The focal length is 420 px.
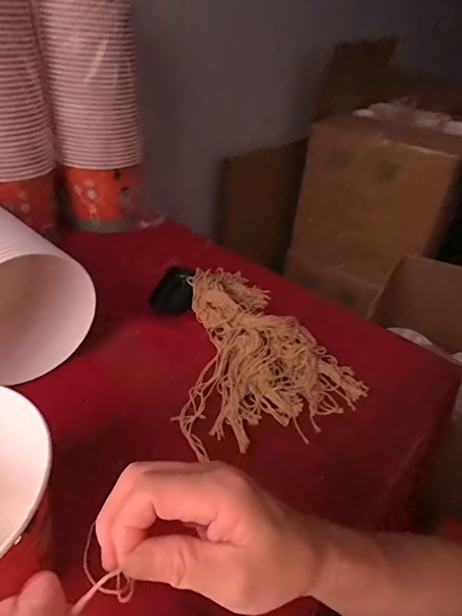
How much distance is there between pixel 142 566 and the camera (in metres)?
0.207

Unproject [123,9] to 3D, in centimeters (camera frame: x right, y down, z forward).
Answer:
(-16.0, -44.3, 61.9)

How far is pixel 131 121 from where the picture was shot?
70.3 cm

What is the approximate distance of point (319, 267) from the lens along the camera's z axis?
835 mm

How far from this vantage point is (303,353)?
0.545 m

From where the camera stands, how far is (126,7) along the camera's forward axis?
24.42 inches

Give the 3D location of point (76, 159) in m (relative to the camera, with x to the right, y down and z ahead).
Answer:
(-0.268, -0.257, 0.720)

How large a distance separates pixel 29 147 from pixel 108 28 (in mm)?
218

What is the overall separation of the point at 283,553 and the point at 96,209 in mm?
691

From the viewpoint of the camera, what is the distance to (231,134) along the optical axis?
0.729 m

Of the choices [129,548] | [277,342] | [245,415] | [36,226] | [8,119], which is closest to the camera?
[129,548]

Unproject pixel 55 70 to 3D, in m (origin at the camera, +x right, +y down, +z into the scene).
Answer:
(-0.274, -0.369, 0.649)

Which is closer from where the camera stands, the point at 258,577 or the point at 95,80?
the point at 258,577

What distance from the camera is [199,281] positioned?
64.7cm

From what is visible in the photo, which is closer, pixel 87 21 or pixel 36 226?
pixel 87 21

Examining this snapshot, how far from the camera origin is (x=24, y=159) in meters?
0.667

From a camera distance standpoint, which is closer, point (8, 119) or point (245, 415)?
point (245, 415)

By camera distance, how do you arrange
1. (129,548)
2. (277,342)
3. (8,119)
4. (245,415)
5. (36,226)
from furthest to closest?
(36,226) → (8,119) → (277,342) → (245,415) → (129,548)

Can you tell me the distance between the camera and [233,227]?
85.0 centimetres

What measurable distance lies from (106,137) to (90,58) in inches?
4.51

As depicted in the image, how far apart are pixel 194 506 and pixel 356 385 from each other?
36.9 centimetres

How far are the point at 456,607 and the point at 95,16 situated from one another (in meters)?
0.796

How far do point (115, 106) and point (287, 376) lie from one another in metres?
0.514
